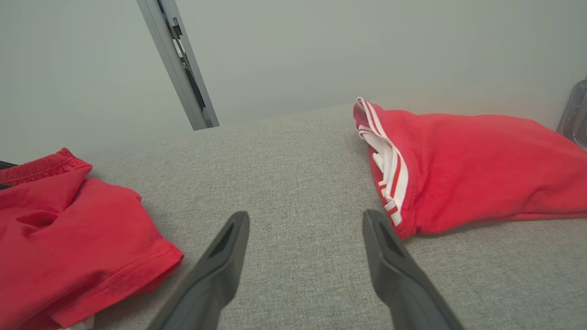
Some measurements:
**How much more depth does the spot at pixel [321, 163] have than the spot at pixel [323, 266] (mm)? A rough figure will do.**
110 mm

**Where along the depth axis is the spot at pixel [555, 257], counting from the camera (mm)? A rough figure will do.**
180 mm

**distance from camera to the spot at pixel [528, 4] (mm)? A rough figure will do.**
620 mm

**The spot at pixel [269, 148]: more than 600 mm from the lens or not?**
no

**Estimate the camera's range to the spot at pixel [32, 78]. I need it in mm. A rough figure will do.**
690 mm

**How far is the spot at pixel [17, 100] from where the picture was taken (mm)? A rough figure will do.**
716 mm

